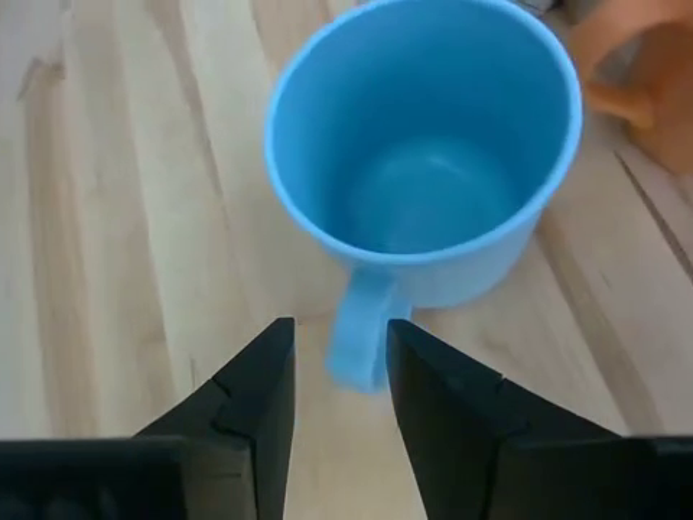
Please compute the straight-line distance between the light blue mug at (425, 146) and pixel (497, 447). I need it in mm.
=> Roughly 172 millimetres.
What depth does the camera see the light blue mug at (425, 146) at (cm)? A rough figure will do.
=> Roughly 22 centimetres.
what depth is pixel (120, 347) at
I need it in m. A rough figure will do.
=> Roughly 0.23 metres.
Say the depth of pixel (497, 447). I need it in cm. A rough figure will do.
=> Roughly 6 centimetres.
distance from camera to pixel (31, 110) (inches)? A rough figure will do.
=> Roughly 12 inches.
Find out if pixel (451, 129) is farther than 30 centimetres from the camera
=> Nope.
